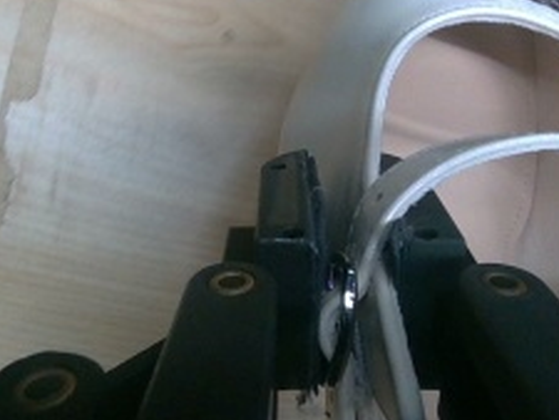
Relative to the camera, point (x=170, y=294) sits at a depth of 17 centimeters.
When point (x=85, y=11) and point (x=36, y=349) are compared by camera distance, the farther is point (x=85, y=11).
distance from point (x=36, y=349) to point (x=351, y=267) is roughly 11 centimeters
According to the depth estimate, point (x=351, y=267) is 9 centimeters from the camera.
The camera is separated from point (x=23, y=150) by 16 centimeters.
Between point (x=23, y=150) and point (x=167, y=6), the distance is 7 centimeters.
